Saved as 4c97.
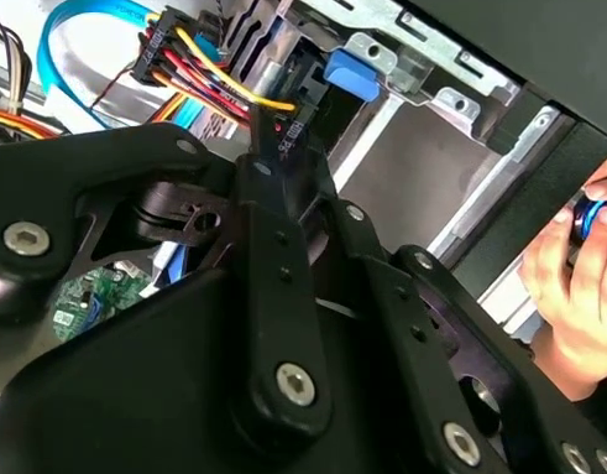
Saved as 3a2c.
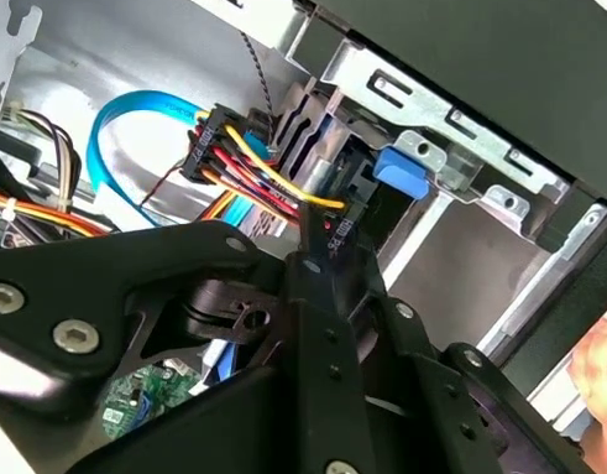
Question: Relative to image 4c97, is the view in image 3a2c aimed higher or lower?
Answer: higher

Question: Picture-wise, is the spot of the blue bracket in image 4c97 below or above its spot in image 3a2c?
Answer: above

